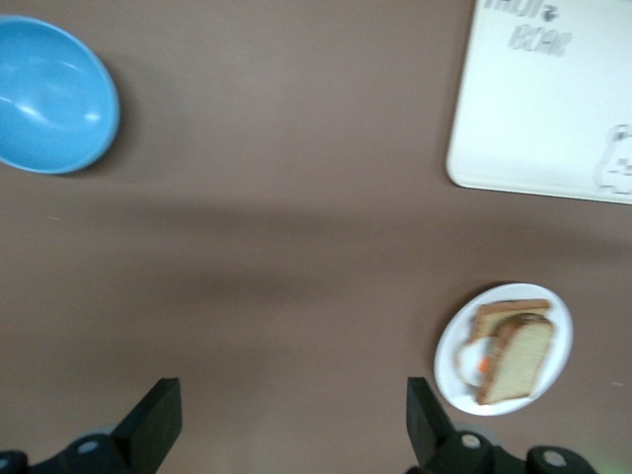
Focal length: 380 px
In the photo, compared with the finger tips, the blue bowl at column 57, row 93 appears higher.
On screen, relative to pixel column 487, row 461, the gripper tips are higher.
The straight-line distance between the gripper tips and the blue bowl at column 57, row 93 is 39.7 centimeters.
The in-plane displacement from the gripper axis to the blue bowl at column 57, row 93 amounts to 25.5 centimeters left and 19.2 centimeters up.
